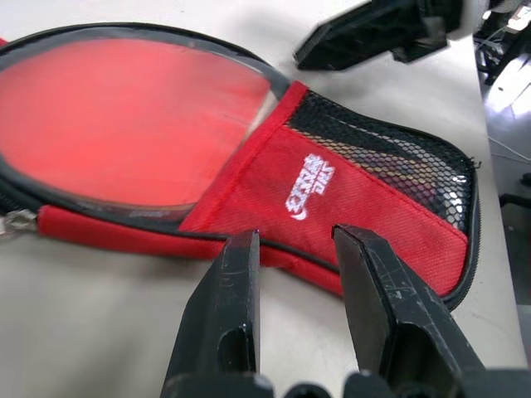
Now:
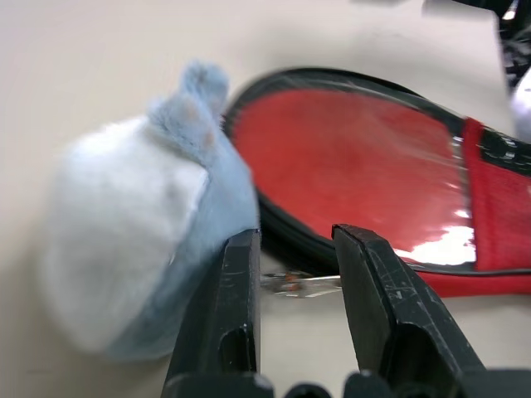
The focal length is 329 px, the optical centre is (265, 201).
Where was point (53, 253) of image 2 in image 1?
out of view
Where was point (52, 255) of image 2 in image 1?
out of view
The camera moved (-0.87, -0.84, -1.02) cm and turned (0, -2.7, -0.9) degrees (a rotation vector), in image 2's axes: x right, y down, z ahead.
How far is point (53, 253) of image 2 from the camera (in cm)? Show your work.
Same point in image 1: out of view, so can't triangulate
Depth by eye ≈ 8.2 cm
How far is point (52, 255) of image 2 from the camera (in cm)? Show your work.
Same point in image 1: out of view, so can't triangulate
Depth by eye ≈ 8.3 cm
